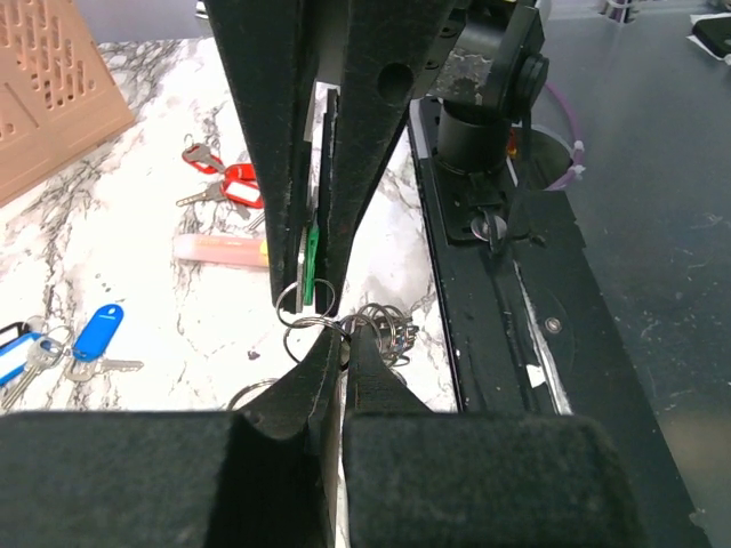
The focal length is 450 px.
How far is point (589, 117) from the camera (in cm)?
46.6
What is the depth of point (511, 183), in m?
0.41
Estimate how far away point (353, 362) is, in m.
0.11
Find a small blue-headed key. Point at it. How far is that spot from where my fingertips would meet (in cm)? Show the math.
Where the fingertips would meet: at (349, 336), depth: about 14.9 cm
Small blue-headed key: at (99, 330), depth: about 33.0 cm
Ahead = object depth - fingertip depth = 33.0 - 14.9 = 18.1 cm
Right of the fingertips: about -19.4 cm
Down from the fingertips: about 1.9 cm
Total distance = sqrt(ahead^2 + right^2 + down^2) = sqrt(18.1^2 + (-19.4)^2 + 1.9^2) = 26.6 cm
